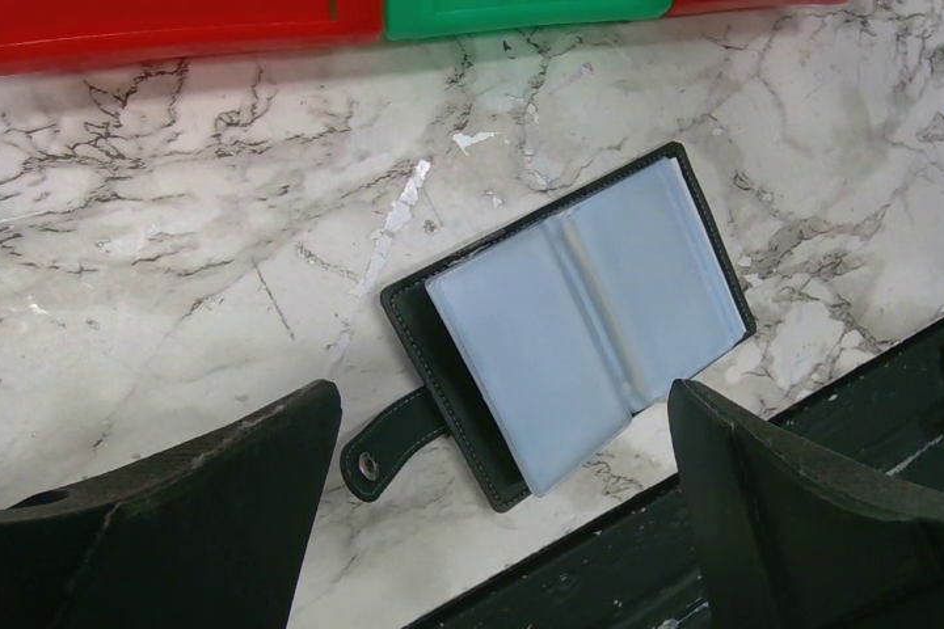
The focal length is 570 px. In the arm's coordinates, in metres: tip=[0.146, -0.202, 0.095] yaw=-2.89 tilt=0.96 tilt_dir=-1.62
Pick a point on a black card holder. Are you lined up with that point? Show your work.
Black card holder: pixel (445, 409)
Spot straight below the gripper: (435, 375)
Offset right in the image ≈ 0.005 m
Offset up in the image ≈ -0.013 m
Image right, in the arm's axes = (cos(yaw), sin(yaw)) = (cos(-2.89), sin(-2.89)) = (-0.969, -0.249)
Image up, in the arm's axes = (-sin(yaw), cos(yaw)) = (0.249, -0.969)
Move = offset right × image right + offset up × image up = 0.005 × (-0.969, -0.249) + (-0.013) × (0.249, -0.969) = (-0.008, 0.011) m
Goal = tip + move = (0.146, -0.202) + (-0.008, 0.011) = (0.138, -0.191) m
Distance to move = √((-0.008)² + 0.011²) = 0.014 m
Lined up (within 0.02 m)? 0.014 < 0.02, so yes
